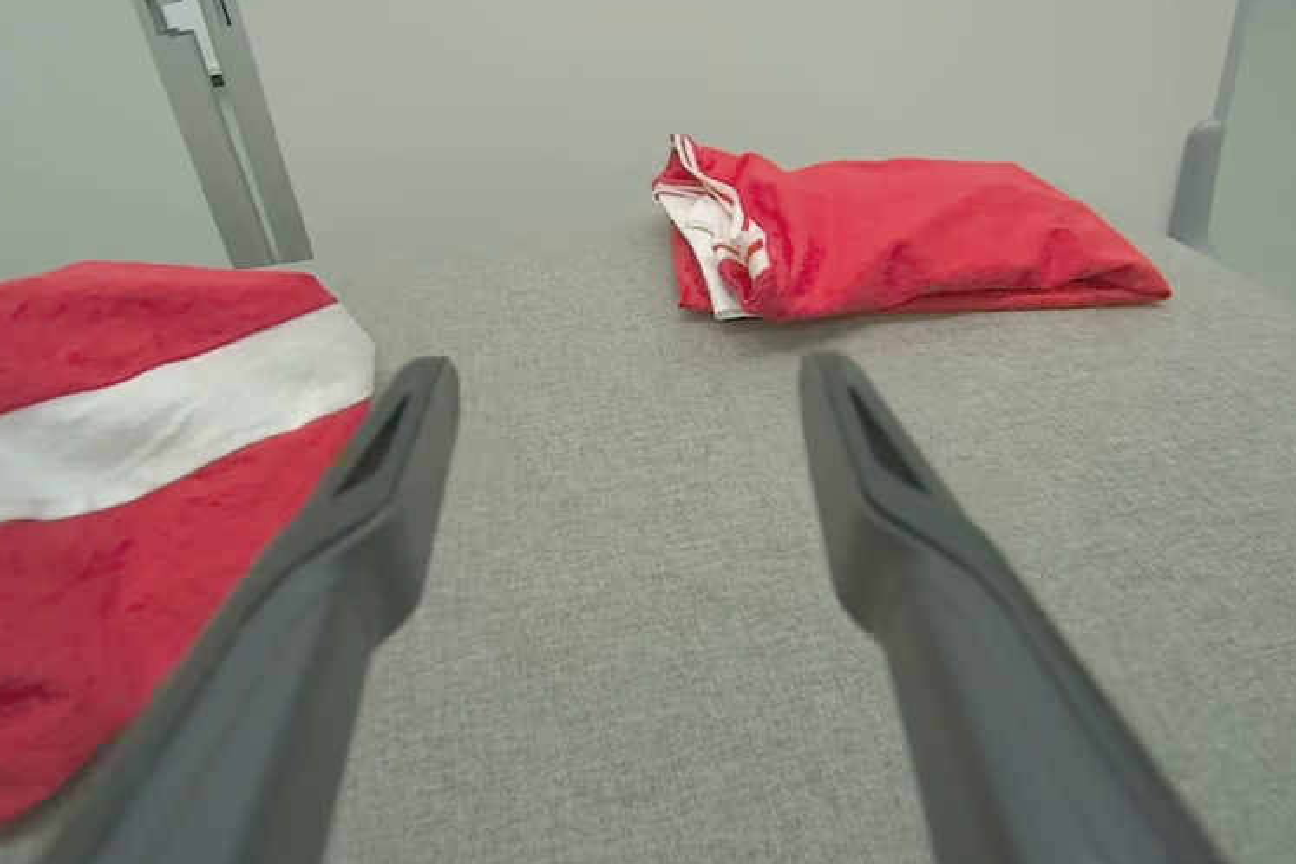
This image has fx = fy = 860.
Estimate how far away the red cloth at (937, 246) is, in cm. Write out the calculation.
Physical size ≈ 20.7 cm
Opposite edges: (676, 225), (1151, 265)
Apparent size = √((1151 − 676)² + (265 − 225)²) = 477 px
Depth = focal length × physical size ÷ apparent size = 860 × 20.7 ÷ 477 = 37.3 cm
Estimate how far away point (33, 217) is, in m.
0.779
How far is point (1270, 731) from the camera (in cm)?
20.4
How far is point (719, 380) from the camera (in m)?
0.342
